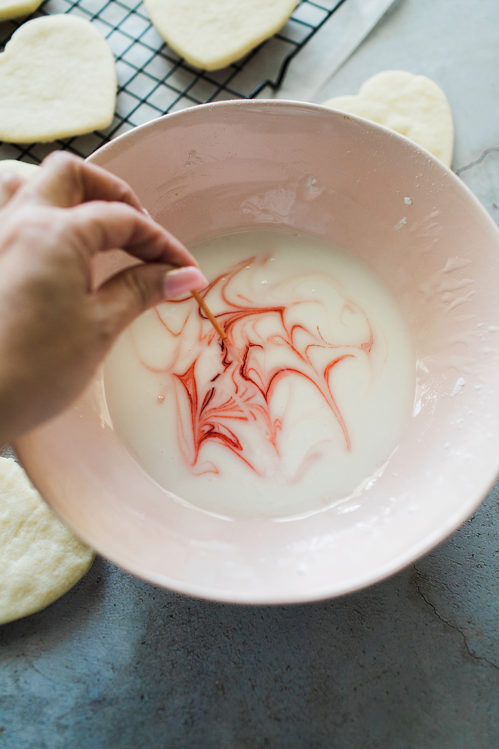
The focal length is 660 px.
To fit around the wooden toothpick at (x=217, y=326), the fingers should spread 0.1 inches.
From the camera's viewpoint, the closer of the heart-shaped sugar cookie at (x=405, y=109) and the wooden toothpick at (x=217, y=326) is the wooden toothpick.
